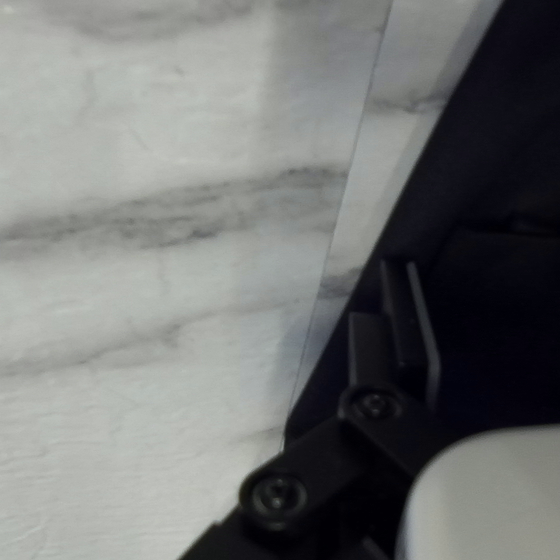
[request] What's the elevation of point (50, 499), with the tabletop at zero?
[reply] 0.0 centimetres
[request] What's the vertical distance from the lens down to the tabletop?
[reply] 11.8 centimetres
